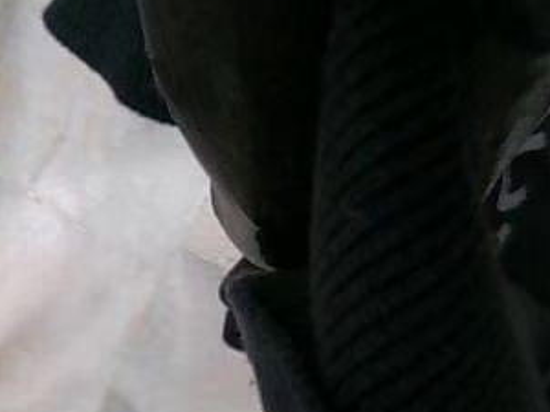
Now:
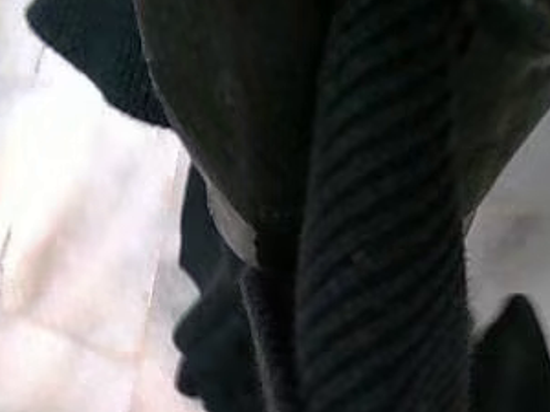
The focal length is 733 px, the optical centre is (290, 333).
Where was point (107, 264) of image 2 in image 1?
[55, 382]
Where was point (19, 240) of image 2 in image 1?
out of view
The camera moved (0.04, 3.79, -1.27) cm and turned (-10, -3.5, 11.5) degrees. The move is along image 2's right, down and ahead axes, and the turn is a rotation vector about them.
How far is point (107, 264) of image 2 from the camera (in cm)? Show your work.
In image 1: (55, 382)
Lens distortion: small
Without the rotation = (55, 382) rotated by (10, 3.5, -11.5) degrees = (105, 296)
Disparity in y = 296 − 264 = 32 px
Pixels from centre = 296 − 333 = -37 px
Depth = (focal length × move down − pixels from centre × move ahead) / disparity = (733 × 3.79 − (-37) × (-1.27)) / 32 = (2778.07 − 46.99) / 32 = 2731.08 / 32 = 85.3 cm
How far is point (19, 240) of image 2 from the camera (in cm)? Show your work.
In image 1: out of view, so can't triangulate
Depth by eye ≈ 87.4 cm
